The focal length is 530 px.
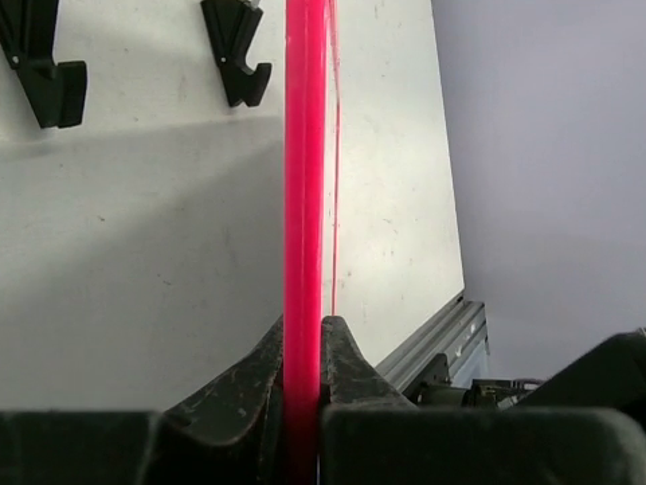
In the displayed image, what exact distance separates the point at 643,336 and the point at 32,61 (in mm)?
272

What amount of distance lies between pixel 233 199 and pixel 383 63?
30.9 centimetres

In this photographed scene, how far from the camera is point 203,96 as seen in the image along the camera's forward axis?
0.357 m

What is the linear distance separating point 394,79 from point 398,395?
0.582 m

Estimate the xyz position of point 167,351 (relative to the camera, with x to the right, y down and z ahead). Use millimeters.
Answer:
(-94, 66, 319)

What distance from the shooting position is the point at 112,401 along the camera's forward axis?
0.934 ft

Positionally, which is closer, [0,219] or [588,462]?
[588,462]

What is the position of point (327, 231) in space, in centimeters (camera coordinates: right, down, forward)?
(0.4, -0.9, 47.9)

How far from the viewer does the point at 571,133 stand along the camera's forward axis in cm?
72.6

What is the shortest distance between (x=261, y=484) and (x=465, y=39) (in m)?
0.801

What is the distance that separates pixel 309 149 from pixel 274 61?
1.206 ft

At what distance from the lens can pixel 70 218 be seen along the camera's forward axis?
27.2 cm

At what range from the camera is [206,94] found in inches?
14.16

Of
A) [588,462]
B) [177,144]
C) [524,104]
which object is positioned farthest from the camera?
[524,104]

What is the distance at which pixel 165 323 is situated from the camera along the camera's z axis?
32.0cm

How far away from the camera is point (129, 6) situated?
31.1 cm

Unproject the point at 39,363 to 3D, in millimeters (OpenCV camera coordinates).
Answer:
(-137, 59, 253)

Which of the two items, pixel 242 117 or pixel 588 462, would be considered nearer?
pixel 588 462

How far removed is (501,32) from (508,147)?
158mm

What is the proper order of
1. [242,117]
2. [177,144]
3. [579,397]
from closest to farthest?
[579,397], [177,144], [242,117]

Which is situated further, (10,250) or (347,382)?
(10,250)

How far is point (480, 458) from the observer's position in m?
0.030

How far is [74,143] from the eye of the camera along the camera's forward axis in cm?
27.6
